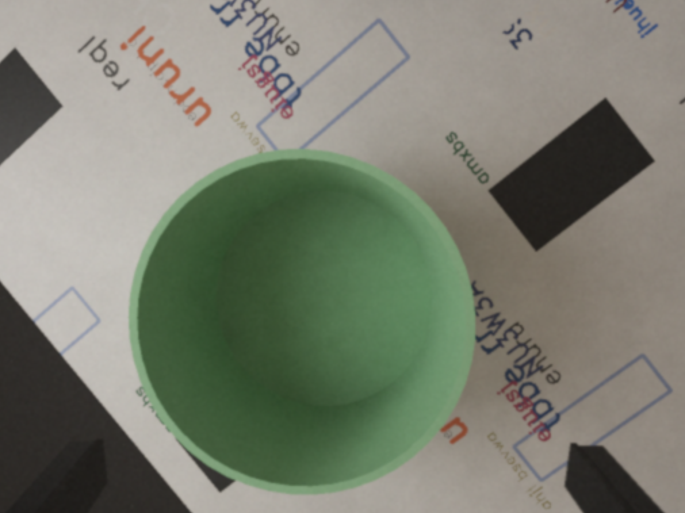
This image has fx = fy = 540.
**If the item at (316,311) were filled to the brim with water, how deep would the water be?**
5 inches

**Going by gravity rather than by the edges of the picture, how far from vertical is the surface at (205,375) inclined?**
3°

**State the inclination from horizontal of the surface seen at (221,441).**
88°

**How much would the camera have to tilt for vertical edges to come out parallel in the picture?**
85°

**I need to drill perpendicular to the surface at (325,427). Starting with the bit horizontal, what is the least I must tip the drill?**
4°

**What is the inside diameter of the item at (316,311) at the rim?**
7 inches

